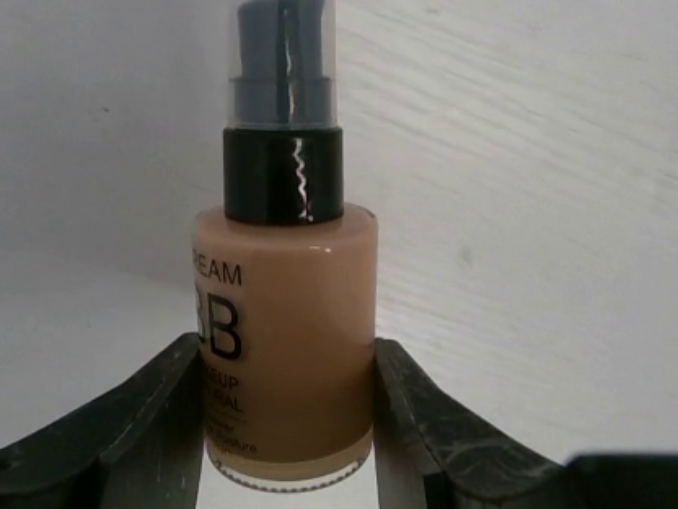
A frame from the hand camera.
Which is the closer of the two, the point at (453,389) or the point at (124,292)?
Answer: The point at (124,292).
How far is the point at (584,116) from me, looking through this camera?
Answer: 0.192 m.
need distance the point at (127,480) to the point at (121,22)
Answer: 0.120 m.
Compute the depth of the point at (121,22) in camera coordinates.
Answer: 0.159 m.
